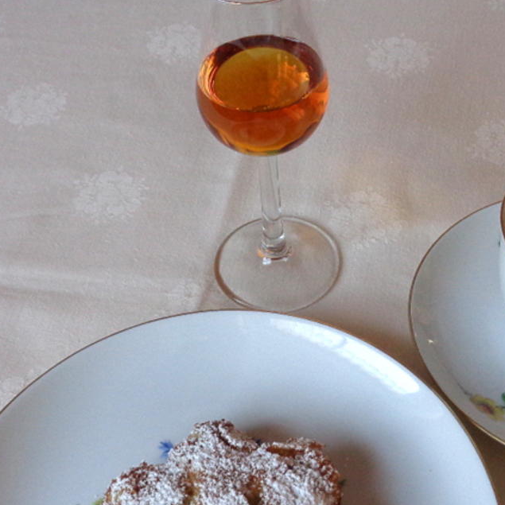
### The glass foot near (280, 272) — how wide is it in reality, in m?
Around 0.054 m, I'd say.

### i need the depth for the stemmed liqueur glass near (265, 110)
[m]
The depth is 0.420 m.

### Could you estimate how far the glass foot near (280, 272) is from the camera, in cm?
Around 48.0 cm.

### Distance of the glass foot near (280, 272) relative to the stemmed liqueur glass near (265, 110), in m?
That's roughly 0.083 m.

